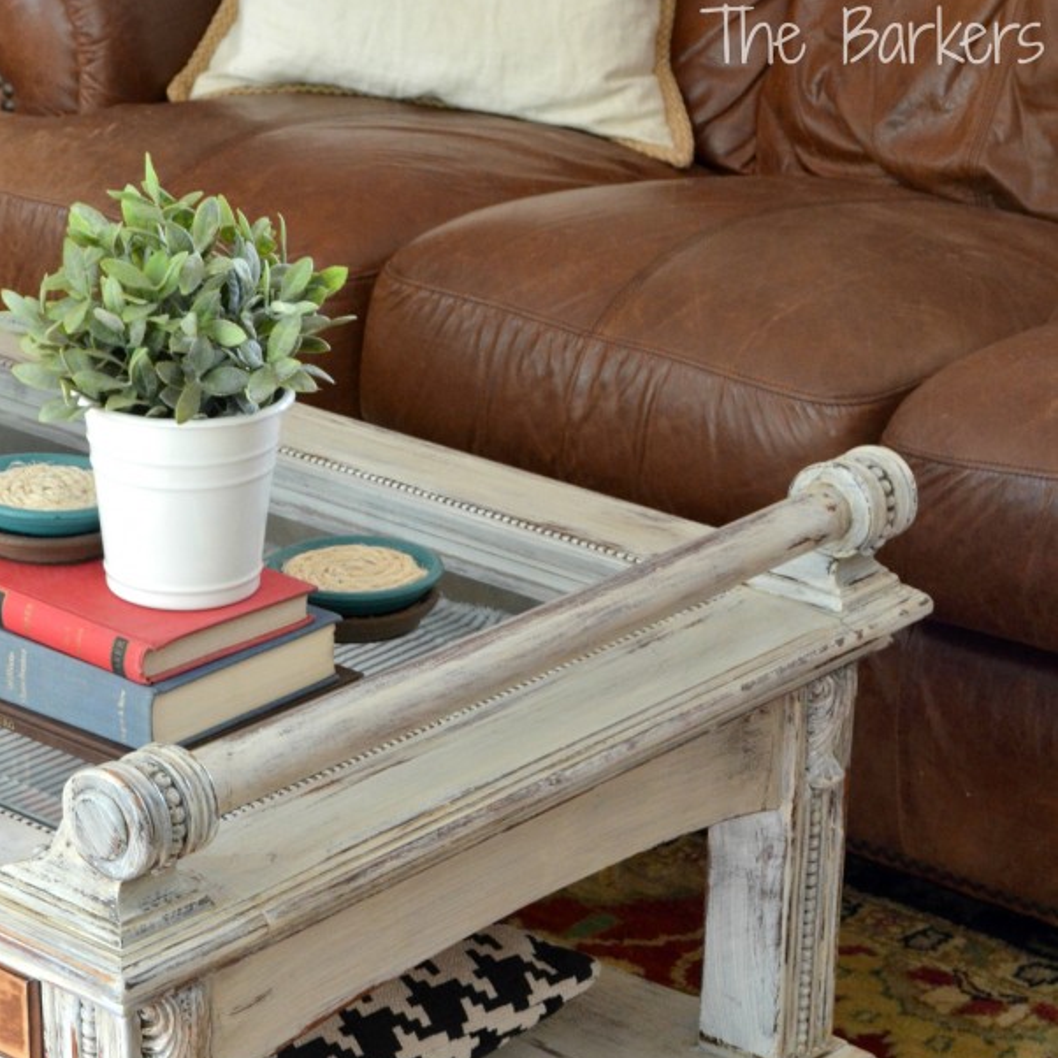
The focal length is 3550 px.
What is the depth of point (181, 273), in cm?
181.8
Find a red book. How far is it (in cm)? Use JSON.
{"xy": [94, 607], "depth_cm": 186.7}
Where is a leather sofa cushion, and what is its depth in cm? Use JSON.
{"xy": [204, 144], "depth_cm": 294.0}
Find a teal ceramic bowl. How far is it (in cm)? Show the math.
Pixel: (357, 593)
Opposite edges: (268, 563), (440, 580)
Apparent size = √((440 − 268)² + (580 − 563)²) = 173 px
True size ≈ 9.7 cm
Depth = focal length × true size / apparent size = 3550 × 9.7 / 173 = 199.0 cm
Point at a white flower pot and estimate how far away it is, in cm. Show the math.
Pixel: (185, 503)
Opposite edges: (159, 605), (204, 420)
Apparent size = √((204 − 159)² + (605 − 420)²) = 190 px
True size ≈ 10.0 cm
Depth = focal length × true size / apparent size = 3550 × 10.0 / 190 = 186.8 cm
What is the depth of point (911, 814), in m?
2.46
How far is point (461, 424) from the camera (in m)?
2.67
